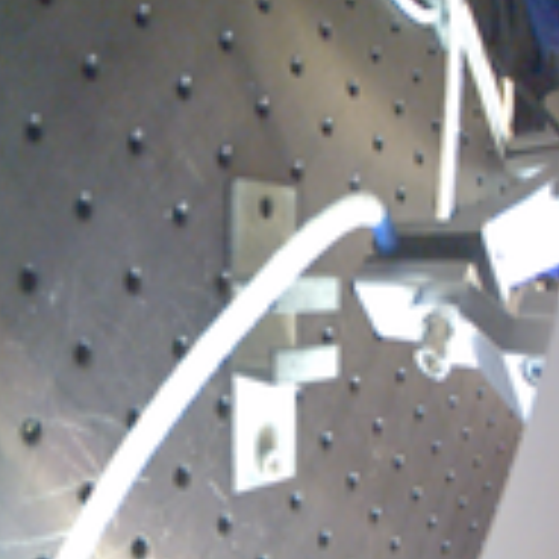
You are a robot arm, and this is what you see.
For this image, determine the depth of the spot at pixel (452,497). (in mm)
259

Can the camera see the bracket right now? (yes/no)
yes

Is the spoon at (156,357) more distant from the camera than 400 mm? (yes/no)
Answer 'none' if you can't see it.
none

